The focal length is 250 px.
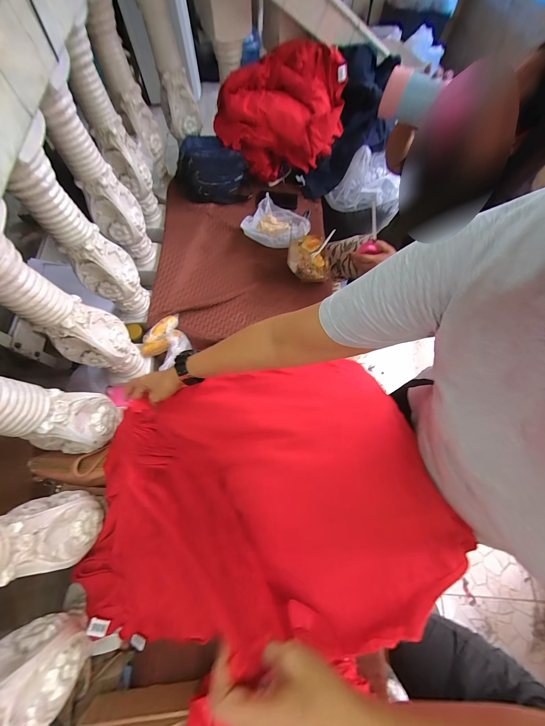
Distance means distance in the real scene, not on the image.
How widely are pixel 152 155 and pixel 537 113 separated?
42.22 inches

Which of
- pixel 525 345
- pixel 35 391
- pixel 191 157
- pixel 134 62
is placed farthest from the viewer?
pixel 134 62

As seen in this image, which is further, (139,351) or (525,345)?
(139,351)

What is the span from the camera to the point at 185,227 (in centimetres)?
90.9

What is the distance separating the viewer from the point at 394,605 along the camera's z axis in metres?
0.38

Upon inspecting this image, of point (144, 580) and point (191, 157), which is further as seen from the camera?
point (191, 157)

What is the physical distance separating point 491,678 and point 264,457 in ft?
2.69

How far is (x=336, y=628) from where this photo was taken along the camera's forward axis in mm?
374

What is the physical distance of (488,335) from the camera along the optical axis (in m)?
0.21

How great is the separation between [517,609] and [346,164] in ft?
6.70

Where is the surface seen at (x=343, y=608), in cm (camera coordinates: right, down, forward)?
(10.8, 37.3, 38.5)

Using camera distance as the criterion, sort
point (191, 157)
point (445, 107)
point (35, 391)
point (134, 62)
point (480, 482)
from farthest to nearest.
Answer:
point (134, 62)
point (445, 107)
point (191, 157)
point (35, 391)
point (480, 482)

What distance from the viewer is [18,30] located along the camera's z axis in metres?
0.32

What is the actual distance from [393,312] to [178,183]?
3.454 ft

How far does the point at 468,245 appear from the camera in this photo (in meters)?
0.19

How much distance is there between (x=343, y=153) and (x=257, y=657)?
55.81 inches

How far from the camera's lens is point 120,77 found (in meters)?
0.75

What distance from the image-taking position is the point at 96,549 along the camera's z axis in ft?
1.74

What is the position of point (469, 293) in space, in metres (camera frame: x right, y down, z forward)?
(0.147, -0.052, 0.188)

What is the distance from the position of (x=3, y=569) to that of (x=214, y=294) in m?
0.76

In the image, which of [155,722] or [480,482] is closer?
[480,482]

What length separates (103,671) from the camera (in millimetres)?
560

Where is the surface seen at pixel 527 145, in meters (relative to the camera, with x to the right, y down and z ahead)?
(0.552, -0.471, 0.548)
